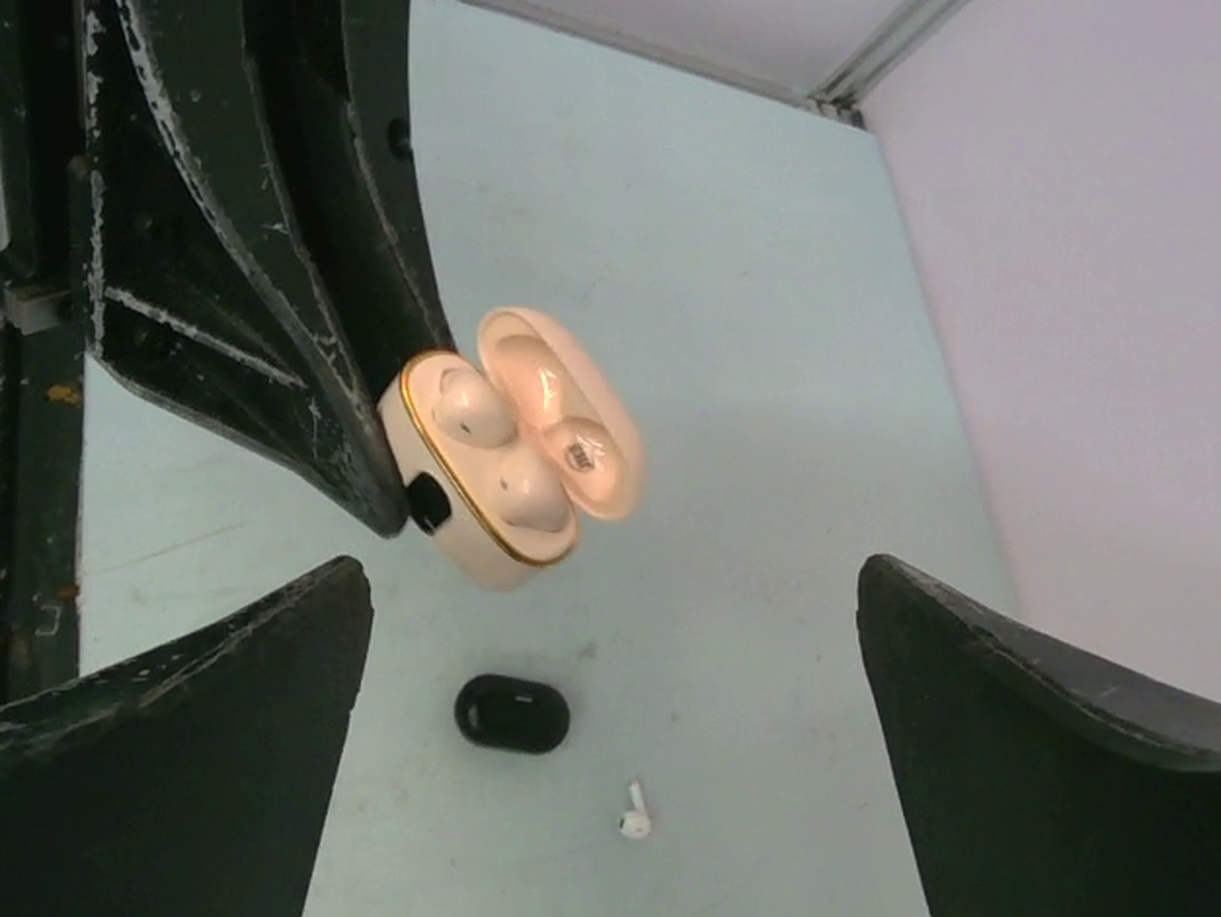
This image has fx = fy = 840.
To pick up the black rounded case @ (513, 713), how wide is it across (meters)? 0.038
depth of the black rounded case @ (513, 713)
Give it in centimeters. 45.5
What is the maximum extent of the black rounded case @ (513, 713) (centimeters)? 6.4
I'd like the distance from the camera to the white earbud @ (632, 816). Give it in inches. 19.3
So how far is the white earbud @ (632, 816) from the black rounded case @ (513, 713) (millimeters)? 102
